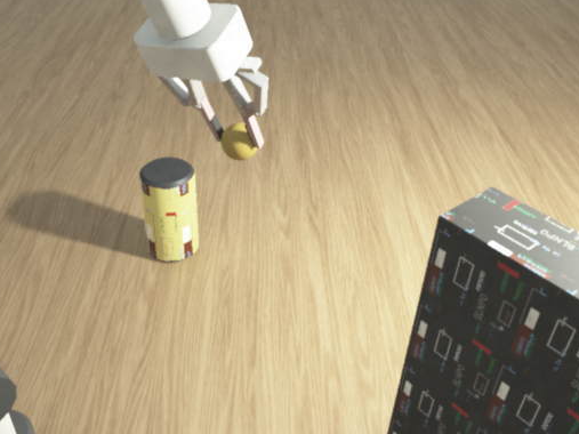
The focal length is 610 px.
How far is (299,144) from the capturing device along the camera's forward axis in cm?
103.3

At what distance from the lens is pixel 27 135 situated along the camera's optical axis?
3.346 feet

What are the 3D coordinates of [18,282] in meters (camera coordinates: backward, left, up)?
(-0.735, 0.333, -0.081)

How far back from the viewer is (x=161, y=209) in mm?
724

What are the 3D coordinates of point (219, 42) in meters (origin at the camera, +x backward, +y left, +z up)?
(-0.470, 0.054, 0.135)

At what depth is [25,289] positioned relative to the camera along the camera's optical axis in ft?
2.381

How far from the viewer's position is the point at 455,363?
433 mm

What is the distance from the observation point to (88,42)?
4.467ft

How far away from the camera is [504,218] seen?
1.291ft

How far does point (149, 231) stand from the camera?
757 millimetres

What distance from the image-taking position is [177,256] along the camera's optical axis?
2.526 feet

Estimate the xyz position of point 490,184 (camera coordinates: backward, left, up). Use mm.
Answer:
(-959, -308, 50)
